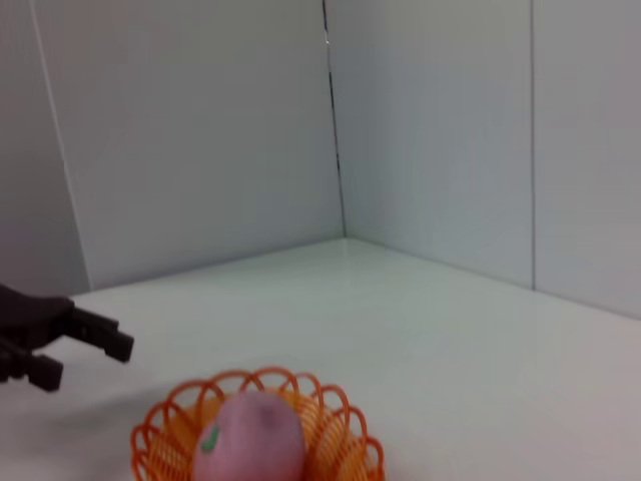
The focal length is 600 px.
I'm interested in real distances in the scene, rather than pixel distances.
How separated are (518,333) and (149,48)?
58.6cm

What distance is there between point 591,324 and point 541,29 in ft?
0.896

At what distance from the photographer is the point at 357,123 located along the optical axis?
0.890 meters

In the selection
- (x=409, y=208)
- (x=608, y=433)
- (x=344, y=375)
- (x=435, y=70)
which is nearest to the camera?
(x=608, y=433)

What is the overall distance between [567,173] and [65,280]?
0.929 meters

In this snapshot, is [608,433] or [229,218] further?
[229,218]

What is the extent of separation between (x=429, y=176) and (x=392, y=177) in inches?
3.26

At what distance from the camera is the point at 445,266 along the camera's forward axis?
0.774 meters

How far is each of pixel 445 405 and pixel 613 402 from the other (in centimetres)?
11.2

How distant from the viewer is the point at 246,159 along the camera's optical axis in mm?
886

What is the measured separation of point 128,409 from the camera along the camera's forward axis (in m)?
0.480

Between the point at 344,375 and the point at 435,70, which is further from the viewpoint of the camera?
the point at 435,70

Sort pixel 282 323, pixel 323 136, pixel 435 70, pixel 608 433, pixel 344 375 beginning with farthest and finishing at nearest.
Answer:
pixel 323 136 → pixel 435 70 → pixel 282 323 → pixel 344 375 → pixel 608 433

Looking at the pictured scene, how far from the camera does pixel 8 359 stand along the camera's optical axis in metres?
0.365

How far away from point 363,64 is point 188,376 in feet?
1.678

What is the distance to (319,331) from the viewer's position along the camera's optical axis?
597 millimetres

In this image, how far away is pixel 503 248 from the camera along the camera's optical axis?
26.59 inches

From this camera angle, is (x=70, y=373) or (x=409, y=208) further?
(x=409, y=208)

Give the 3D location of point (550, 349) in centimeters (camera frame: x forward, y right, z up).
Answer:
(50.8, 18.6, -8.9)

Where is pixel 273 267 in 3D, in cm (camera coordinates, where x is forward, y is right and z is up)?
(85.0, -7.4, -3.5)

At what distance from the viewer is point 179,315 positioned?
0.686m

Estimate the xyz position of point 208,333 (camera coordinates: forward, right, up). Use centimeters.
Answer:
(62.4, -12.1, -9.3)

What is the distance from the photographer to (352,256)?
2.835 ft
